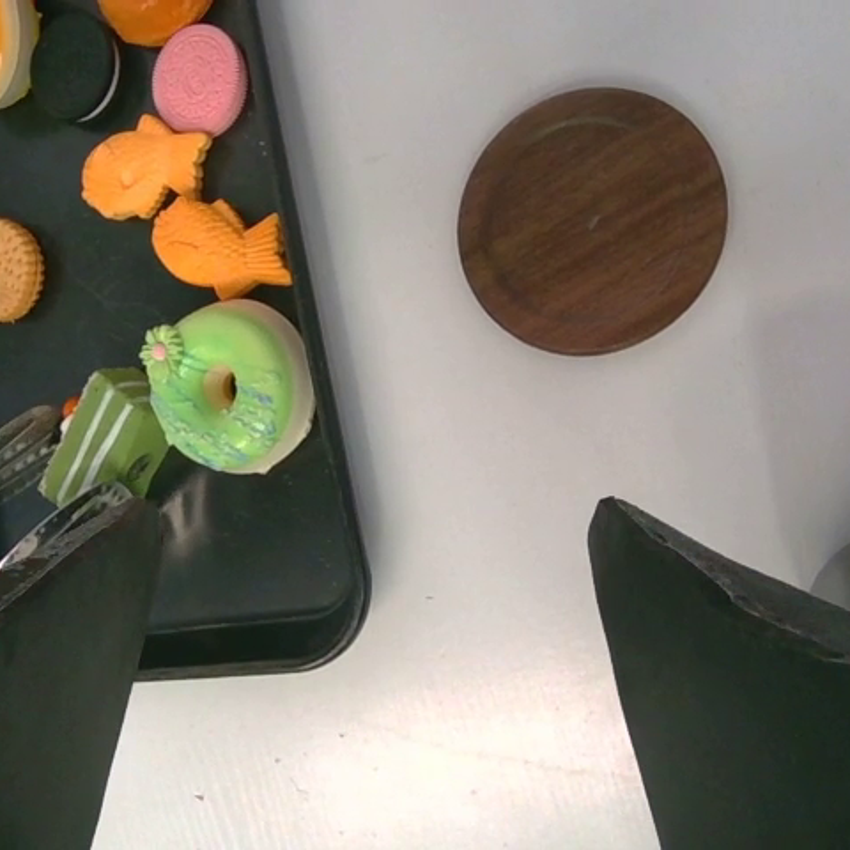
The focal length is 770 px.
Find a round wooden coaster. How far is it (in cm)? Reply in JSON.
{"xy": [594, 202], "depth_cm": 25.5}
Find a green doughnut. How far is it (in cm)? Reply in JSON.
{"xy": [229, 367], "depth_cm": 28.7}
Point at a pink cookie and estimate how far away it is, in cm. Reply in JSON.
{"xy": [202, 69], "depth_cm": 30.5}
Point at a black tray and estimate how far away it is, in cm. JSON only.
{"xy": [259, 606], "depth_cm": 32.6}
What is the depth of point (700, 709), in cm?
9.9
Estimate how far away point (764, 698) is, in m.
0.083
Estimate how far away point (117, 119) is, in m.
0.334
